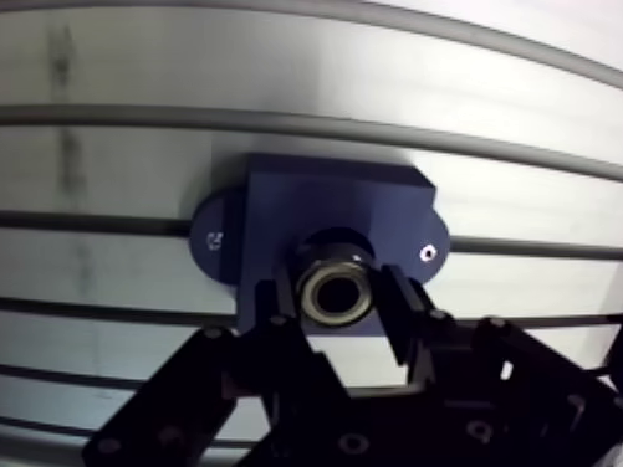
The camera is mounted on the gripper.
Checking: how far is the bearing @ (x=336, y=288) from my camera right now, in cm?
about 18 cm
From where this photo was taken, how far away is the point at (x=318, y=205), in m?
about 0.18 m
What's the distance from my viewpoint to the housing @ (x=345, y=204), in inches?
about 7 in
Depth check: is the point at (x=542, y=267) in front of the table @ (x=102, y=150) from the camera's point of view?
nope
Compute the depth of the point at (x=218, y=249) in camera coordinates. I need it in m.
about 0.20 m
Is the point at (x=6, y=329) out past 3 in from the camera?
yep
